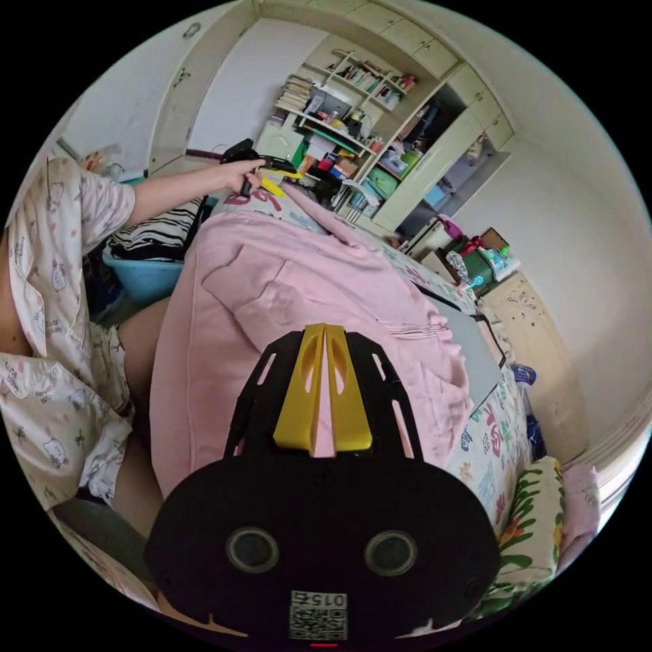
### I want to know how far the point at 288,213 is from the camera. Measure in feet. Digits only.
1.9

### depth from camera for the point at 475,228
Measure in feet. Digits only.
6.8

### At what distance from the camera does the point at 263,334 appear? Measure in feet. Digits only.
0.8

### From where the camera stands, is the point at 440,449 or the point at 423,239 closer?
point at 440,449

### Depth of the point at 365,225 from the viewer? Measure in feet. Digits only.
9.0

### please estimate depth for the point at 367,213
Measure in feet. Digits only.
8.6

